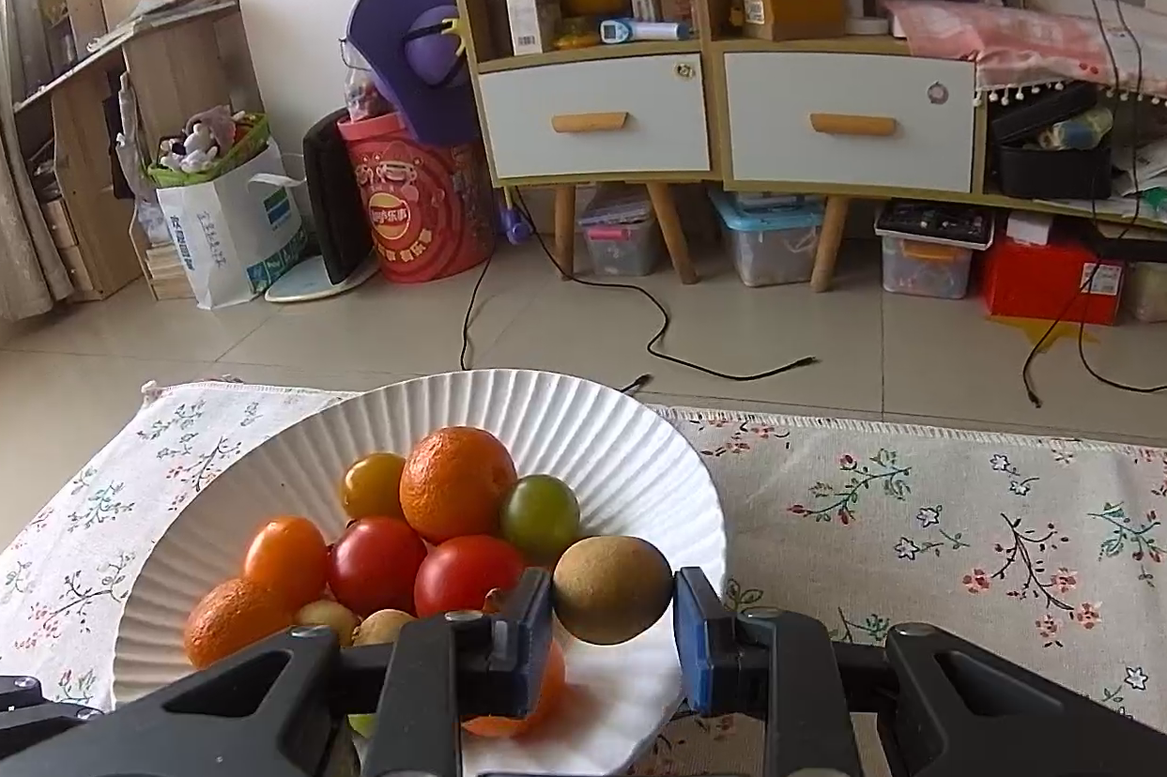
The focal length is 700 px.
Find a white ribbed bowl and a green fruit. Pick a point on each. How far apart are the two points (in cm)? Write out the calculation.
White ribbed bowl: at (635, 477), depth ≈ 23.0 cm
Green fruit: at (541, 510), depth ≈ 21.5 cm
Offset across the image ≈ 3.1 cm
Depth offset = 23.0 − 21.5 = 1.5 cm
Total distance = √(offset across the image² + depth offset²) = √(3.1² + 1.5²) = 3.4 cm
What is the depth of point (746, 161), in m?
0.95
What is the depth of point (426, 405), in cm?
28.0
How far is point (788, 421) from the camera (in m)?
0.29
